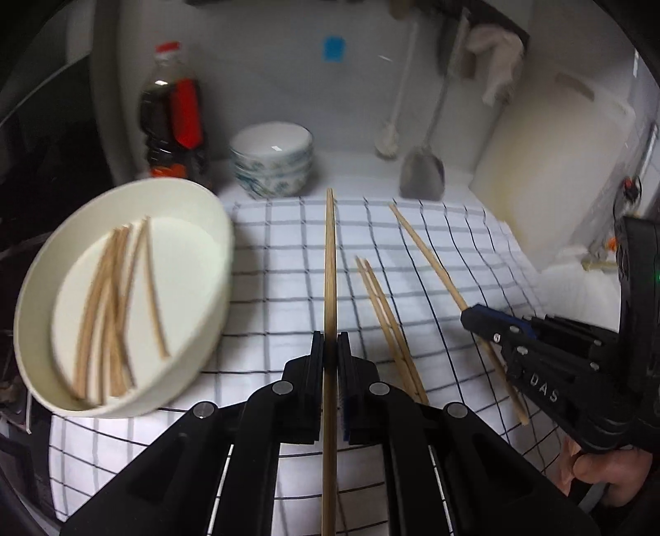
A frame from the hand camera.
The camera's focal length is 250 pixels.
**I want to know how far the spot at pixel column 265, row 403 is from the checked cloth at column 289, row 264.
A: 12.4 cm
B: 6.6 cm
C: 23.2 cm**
C

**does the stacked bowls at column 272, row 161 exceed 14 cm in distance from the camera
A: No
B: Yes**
B

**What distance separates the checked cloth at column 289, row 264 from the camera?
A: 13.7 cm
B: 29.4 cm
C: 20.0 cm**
B

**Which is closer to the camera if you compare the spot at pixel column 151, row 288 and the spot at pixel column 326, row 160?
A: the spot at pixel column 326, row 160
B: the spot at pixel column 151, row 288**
B

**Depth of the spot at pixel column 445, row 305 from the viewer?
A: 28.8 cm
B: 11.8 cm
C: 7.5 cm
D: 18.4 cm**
A

